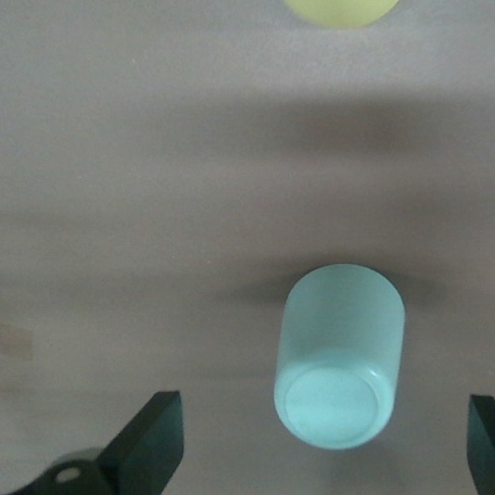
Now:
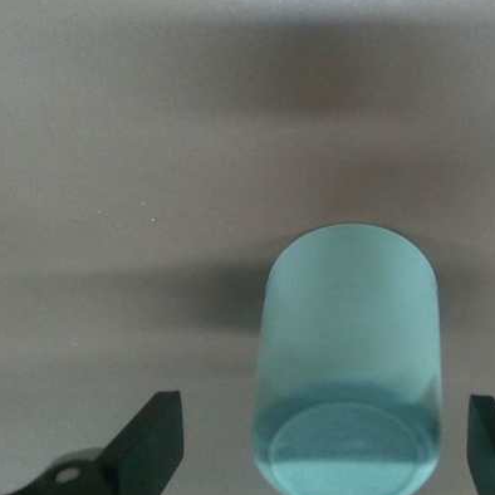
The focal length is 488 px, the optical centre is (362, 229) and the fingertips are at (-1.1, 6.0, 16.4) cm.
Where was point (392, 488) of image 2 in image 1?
[362, 428]
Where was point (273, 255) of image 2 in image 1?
[289, 287]
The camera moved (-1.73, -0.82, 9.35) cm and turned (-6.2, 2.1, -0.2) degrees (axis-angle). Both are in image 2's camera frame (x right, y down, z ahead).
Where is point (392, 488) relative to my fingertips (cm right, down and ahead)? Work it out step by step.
In image 1: (362, 428)
Lens distortion: small
Without the rotation = (362, 428) rotated by (6.2, -2.1, 0.2) degrees = (344, 369)
Parallax in y = 369 - 488 = -119 px
Pixels from centre = 369 - 229 = 140 px
Depth = (focal length × move down - pixels from centre × move ahead) / parallax = (488 × (-0.82) - 140 × 9.35) / (-119) = (-400.16 - 1309) / (-119) = -1709.16 / (-119) = 14.4 cm
Right of the camera = (x - centre x) × depth / focal length = (392 - 362) × 14.4 / 488 = 0.9 cm
Down from the camera = (y - centre y) × depth / focal length = (488 - 229) × 14.4 / 488 = 7.6 cm
Offset = (right, down, depth) - fingertips = (0.9, 7.6, 14.4) - (-1.1, 6.0, 16.4) = (2.0, 1.6, -2.0) cm
Would closing now pinch that exact spot? maybe
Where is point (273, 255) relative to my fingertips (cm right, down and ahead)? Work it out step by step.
In image 1: (289, 287)
Lens distortion: small
Without the rotation = (289, 287) rotated by (6.2, -2.1, 0.2) degrees = (271, 234)
Parallax in y = 234 - 255 = -21 px
Pixels from centre = 234 - 229 = 5 px
Depth = (focal length × move down - pixels from centre × move ahead) / parallax = (488 × (-0.82) - 5 × 9.35) / (-21) = (-400.16 - 46.75) / (-21) = -446.91 / (-21) = 21.3 cm
Right of the camera = (x - centre x) × depth / focal length = (273 - 362) × 21.3 / 488 = -3.9 cm
Down from the camera = (y - centre y) × depth / focal length = (255 - 229) × 21.3 / 488 = 1.1 cm
Offset = (right, down, depth) - fingertips = (-3.9, 1.1, 21.3) - (-1.1, 6.0, 16.4) = (-2.8, -4.9, 4.9) cm
Would closing now pinch that exact spot? no
